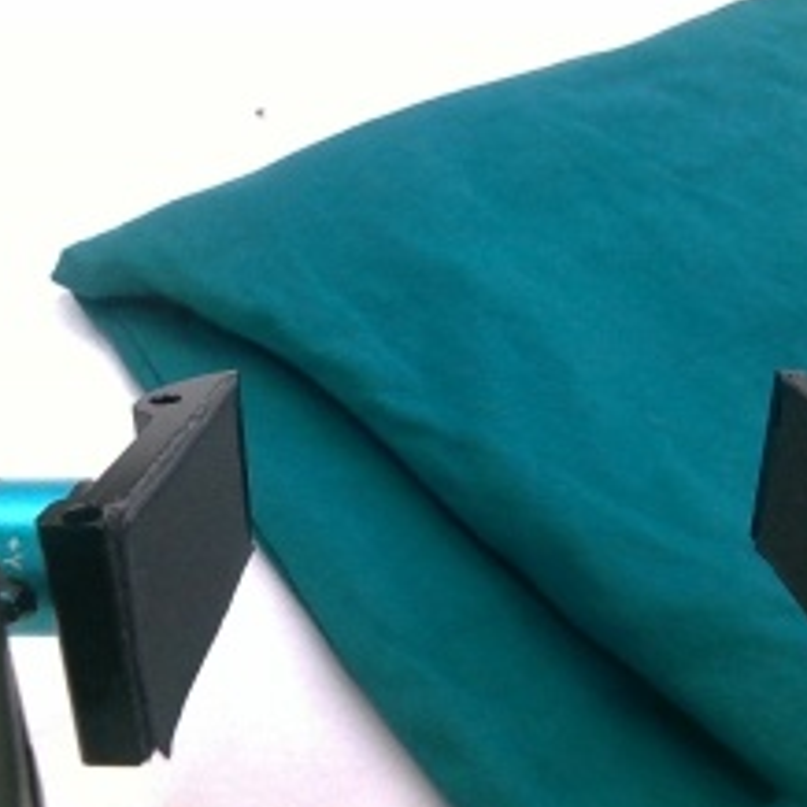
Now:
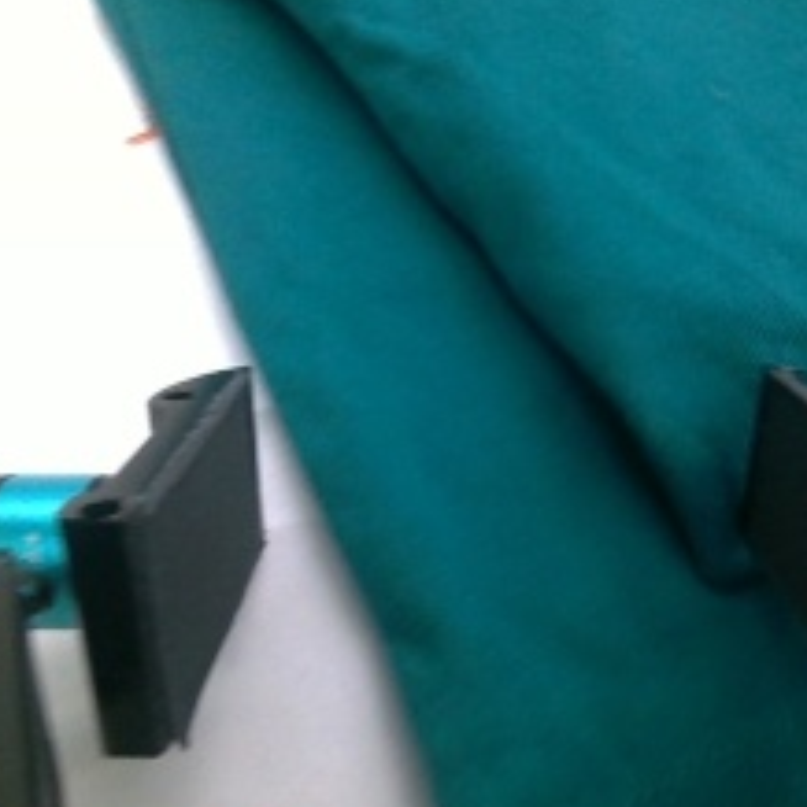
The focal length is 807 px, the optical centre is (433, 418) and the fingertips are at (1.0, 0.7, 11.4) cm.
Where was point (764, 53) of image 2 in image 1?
[673, 372]
